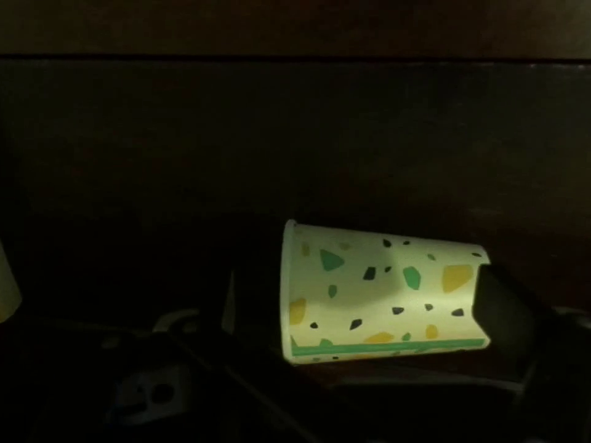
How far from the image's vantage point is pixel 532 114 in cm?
24.0

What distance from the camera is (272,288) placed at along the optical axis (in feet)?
1.081

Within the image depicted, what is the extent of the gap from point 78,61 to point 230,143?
4.15 inches

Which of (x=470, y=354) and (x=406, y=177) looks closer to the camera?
(x=406, y=177)

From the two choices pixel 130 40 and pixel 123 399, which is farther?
pixel 130 40

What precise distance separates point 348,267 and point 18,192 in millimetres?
260

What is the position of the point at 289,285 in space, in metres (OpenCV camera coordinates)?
(-0.004, 0.033, 0.236)

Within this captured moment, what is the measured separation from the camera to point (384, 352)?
25.2 cm

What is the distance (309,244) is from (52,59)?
197 mm

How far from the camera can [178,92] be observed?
26.8 cm

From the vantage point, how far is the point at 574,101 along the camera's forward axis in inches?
9.19

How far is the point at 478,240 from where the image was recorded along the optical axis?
11.07 inches

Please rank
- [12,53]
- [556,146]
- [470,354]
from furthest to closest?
[470,354] → [12,53] → [556,146]

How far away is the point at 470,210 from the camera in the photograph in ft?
0.892

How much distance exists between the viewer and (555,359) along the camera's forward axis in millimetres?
96

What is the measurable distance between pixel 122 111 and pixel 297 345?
0.179m

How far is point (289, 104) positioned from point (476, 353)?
0.220m

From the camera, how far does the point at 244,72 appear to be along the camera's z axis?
255 millimetres

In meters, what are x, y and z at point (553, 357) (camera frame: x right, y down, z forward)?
(0.054, 0.028, 0.097)

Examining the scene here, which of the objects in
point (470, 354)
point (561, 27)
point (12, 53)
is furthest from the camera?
point (470, 354)

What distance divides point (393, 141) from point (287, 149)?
0.062m

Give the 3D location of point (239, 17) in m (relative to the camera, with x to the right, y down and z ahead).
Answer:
(-0.030, -0.110, 0.243)

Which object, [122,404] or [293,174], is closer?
[122,404]
